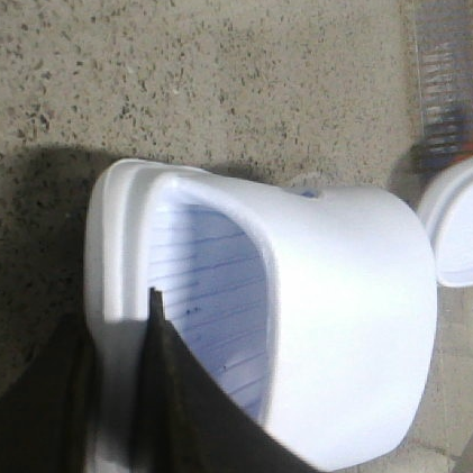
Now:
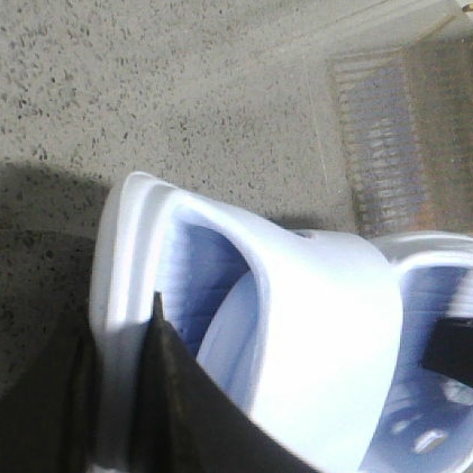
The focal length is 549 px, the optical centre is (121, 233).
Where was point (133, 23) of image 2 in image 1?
out of view
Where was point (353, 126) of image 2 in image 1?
[418, 45]
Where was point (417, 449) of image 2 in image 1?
out of view
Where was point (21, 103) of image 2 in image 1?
out of view
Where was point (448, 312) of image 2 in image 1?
out of view
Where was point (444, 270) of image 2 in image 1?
out of view
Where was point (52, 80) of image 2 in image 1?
out of view
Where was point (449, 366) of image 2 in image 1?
out of view
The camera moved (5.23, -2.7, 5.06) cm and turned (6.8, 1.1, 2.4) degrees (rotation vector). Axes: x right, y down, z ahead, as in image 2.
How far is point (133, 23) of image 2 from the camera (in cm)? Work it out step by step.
In image 1: out of view, so can't triangulate
Depth ≈ 23.4 cm
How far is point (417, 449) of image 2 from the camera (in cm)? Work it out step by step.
In image 1: out of view, so can't triangulate
Depth ≈ 26.9 cm
